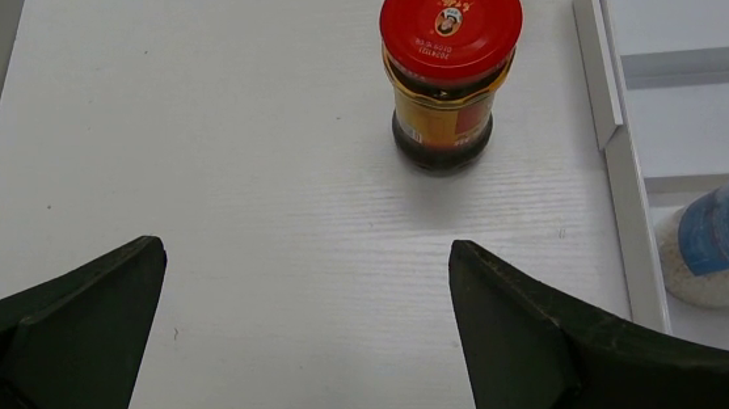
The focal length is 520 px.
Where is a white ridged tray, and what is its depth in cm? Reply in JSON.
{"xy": [662, 3], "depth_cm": 35.8}
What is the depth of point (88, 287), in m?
0.106
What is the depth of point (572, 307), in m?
0.092
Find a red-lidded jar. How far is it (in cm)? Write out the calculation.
Position in the image: (450, 24)
Endpoints: (387, 70), (512, 58)
Span in the image = √((512 − 387)² + (70 − 58)²) = 126 px
Real span ≈ 6.0 cm
Depth = focal length × real span ÷ span in the image = 520 × 6.0 ÷ 126 = 24.8 cm
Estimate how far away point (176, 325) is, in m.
0.357
